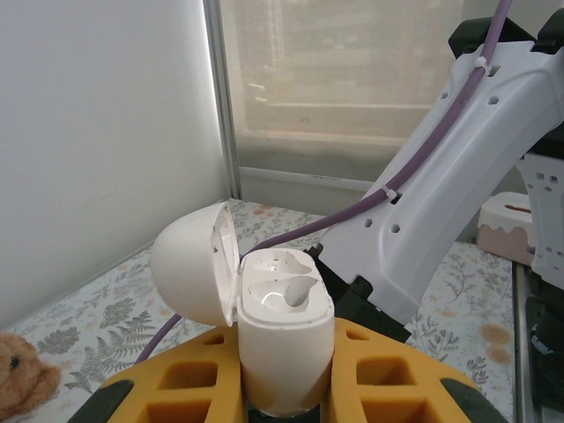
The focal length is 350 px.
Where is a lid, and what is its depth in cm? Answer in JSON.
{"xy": [195, 257], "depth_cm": 6.7}
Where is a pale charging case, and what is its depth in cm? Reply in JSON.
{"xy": [277, 297], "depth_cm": 7.2}
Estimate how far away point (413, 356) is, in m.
0.067
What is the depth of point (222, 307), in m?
0.067
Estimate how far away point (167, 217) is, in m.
0.908
